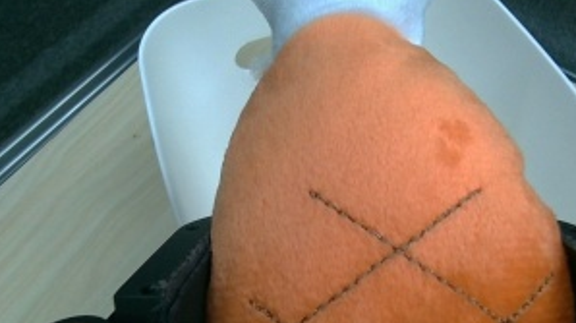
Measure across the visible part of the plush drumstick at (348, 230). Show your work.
Physical size ≈ 6.2 cm
Endpoints: (213, 230), (557, 230)
Apparent size = 557 − 213 = 344 px
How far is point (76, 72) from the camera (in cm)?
118.7
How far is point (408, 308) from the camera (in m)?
0.068
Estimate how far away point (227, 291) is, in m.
0.073
